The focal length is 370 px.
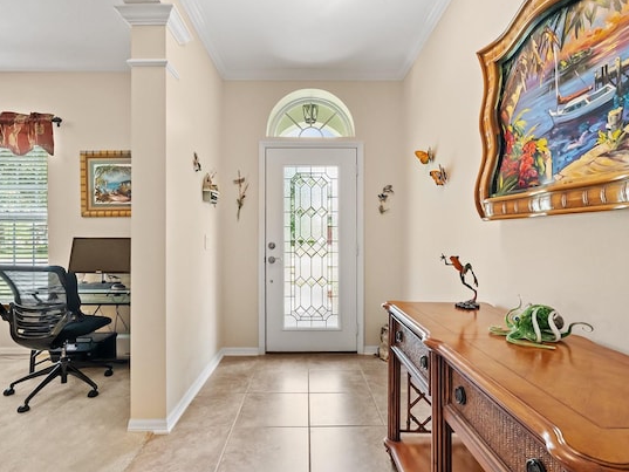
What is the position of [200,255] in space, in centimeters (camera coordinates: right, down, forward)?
(-89, 16, 286)

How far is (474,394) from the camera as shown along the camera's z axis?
1023mm

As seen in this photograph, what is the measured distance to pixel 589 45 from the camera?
115 centimetres

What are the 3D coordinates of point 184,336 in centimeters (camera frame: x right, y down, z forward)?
(-89, 69, 250)

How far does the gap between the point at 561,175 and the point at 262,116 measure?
2847 mm

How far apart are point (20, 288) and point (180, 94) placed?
69.8 inches

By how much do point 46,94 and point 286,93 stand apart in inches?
91.9

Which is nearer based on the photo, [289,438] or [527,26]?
[527,26]

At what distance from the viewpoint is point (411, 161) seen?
327cm

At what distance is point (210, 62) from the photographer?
3150mm

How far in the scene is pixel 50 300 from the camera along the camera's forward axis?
262 cm

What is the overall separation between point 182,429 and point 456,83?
2.67 metres

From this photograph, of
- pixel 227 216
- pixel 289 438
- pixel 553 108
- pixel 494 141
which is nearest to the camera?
pixel 553 108

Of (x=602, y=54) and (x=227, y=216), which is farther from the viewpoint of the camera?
(x=227, y=216)

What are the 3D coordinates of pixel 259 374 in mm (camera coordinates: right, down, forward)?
(-466, 1163, 3082)

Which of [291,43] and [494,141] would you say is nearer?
[494,141]

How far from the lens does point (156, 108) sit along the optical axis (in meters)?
2.13

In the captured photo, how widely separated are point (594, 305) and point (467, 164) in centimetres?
110

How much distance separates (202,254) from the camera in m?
2.89

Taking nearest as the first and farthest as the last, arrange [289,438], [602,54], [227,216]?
1. [602,54]
2. [289,438]
3. [227,216]

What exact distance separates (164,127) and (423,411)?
2.43 metres

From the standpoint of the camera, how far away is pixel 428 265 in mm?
2800

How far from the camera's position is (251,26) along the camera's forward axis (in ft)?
9.13
